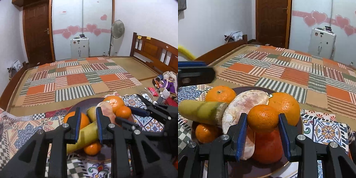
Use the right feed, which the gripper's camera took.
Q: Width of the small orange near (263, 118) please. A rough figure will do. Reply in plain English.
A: To grasp the small orange near (263, 118), the gripper must open about 0.03 m.
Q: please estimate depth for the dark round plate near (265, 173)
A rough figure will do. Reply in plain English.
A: The depth of the dark round plate near (265, 173) is 0.11 m.
